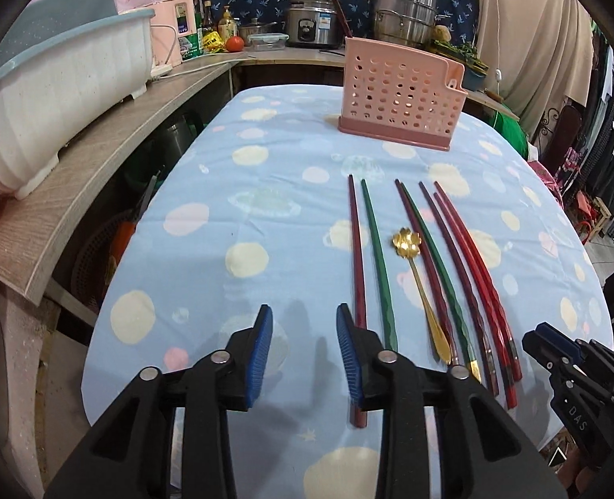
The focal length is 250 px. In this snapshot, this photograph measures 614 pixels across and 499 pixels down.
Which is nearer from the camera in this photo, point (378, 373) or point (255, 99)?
point (378, 373)

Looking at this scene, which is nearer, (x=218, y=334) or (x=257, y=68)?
(x=218, y=334)

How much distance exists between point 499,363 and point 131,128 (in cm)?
46.2

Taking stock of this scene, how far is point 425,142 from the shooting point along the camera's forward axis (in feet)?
1.060

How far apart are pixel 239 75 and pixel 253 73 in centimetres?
5.0

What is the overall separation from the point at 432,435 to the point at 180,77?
664 millimetres

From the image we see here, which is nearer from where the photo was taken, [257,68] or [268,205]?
[268,205]

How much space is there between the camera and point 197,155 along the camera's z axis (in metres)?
0.288

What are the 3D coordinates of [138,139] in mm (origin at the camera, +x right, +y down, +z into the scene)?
(-201, -131, 221)

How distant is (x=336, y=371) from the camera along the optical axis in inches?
5.73

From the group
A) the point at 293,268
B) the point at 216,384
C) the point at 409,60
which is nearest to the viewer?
the point at 216,384

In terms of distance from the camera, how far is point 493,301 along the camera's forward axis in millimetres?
172

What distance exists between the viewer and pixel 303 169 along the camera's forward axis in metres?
0.268

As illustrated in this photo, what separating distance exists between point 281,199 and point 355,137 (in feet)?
0.560

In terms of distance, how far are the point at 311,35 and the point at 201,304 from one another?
1.044m

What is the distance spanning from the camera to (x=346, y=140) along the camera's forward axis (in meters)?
0.316

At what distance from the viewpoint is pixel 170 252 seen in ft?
0.640

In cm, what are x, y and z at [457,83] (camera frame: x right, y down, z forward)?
(24.0, -26.2, 26.6)

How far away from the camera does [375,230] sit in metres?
0.216

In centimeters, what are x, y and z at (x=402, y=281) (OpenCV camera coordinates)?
(7.7, 2.6, 18.7)

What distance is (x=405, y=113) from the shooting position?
0.296 meters

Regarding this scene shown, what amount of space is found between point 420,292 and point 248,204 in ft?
0.578

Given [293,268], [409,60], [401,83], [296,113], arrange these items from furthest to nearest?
[296,113], [401,83], [409,60], [293,268]
